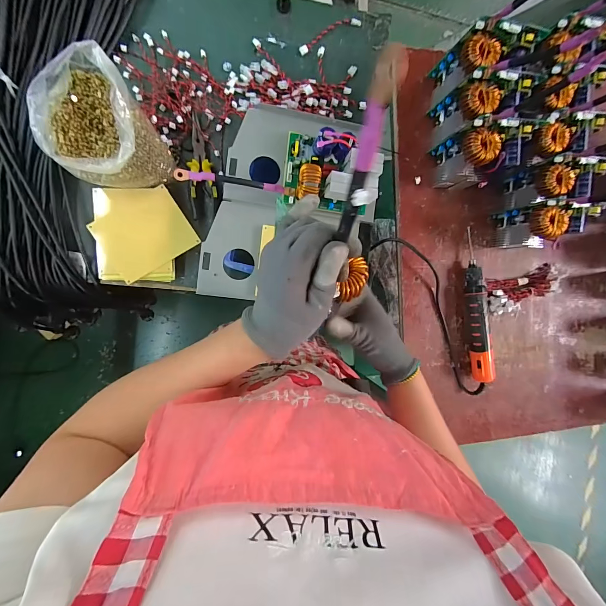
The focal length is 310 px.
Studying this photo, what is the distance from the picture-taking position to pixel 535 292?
67.5cm

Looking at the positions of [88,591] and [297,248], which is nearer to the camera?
[88,591]

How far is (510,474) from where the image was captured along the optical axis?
1.770 meters

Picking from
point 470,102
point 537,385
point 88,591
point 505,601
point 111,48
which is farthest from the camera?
point 537,385

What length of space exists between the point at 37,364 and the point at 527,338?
1627 mm

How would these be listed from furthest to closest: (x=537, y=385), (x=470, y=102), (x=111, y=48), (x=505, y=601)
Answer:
(x=537, y=385), (x=111, y=48), (x=470, y=102), (x=505, y=601)

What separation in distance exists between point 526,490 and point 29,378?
8.128ft

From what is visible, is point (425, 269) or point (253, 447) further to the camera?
point (425, 269)

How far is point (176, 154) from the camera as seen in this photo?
602 millimetres

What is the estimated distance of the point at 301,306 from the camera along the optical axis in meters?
0.250

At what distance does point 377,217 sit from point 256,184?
64.1 cm

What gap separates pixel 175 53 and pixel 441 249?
638 mm

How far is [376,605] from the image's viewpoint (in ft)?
0.514

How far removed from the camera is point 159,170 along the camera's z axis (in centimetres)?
55.7

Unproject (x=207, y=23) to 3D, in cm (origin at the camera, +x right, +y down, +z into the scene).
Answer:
(-18.3, -53.5, 59.9)

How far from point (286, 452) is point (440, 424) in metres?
0.256

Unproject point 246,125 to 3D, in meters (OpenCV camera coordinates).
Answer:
(-0.098, -0.304, 0.537)

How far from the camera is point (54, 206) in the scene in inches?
21.15

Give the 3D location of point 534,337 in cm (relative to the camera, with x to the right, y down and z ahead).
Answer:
(51.1, 7.5, 69.2)

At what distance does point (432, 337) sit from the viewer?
0.640 m

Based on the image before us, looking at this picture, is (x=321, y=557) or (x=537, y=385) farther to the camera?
(x=537, y=385)

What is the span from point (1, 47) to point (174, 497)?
780 mm

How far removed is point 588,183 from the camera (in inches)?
22.06
